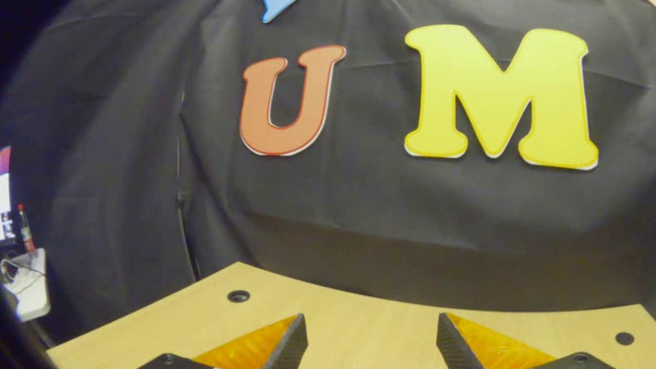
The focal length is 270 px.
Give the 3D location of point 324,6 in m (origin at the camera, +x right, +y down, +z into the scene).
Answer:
(-0.041, -0.573, 0.588)

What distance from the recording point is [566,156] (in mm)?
308

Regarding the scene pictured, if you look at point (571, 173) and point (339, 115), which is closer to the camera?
point (571, 173)

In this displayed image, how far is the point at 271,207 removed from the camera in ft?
2.16

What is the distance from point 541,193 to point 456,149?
6.99 inches

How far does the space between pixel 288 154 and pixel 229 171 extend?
0.23 metres

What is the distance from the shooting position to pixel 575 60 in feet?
0.87

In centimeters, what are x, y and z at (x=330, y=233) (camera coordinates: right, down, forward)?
(0.5, 12.1, 56.8)

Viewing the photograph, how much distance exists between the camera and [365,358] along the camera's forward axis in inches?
13.52

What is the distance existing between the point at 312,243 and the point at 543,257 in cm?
49.4

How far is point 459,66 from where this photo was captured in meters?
0.41

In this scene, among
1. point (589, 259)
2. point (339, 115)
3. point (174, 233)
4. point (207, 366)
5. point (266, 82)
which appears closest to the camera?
point (207, 366)

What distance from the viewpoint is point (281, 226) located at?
25.29 inches

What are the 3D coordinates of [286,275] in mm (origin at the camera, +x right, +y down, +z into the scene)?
(-120, 273, 669)

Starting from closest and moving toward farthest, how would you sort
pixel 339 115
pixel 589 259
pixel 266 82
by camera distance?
pixel 589 259 → pixel 339 115 → pixel 266 82

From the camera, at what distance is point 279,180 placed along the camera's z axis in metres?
0.64

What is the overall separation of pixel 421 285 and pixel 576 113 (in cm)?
49.1

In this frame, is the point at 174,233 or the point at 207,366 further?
the point at 174,233

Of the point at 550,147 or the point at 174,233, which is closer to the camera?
the point at 550,147

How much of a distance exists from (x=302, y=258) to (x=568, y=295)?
2.050 ft

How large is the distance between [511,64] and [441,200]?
328 mm

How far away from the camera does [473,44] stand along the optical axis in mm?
388

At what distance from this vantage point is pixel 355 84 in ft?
1.76
